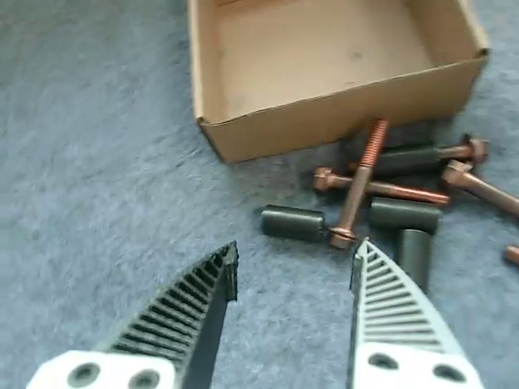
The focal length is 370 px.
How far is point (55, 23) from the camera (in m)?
0.339
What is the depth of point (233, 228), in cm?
22.4
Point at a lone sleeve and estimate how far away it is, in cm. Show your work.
Position in the image: (292, 223)
Opposite edges: (261, 219), (327, 228)
Size in the image = √((327 - 261)² + (228 - 219)²) = 67 px
True size ≈ 3.7 cm
Depth = focal length · true size / size in the image = 370 · 3.7 / 67 = 20.4 cm
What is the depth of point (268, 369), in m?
0.191
